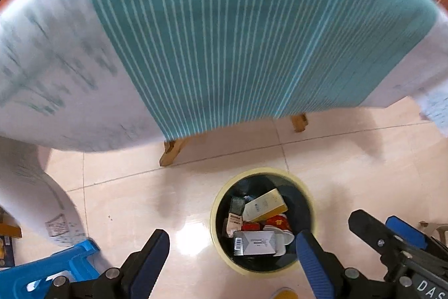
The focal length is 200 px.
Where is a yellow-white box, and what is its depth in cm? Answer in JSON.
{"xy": [266, 205], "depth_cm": 53.6}
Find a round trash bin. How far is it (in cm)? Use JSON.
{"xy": [221, 200], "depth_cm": 44.9}
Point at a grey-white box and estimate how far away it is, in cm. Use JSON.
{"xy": [256, 243], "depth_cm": 48.7}
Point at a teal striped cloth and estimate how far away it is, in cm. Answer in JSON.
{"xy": [239, 41], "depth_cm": 9.4}
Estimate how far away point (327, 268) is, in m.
0.078
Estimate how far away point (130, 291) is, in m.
0.064
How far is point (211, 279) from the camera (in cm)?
62.1
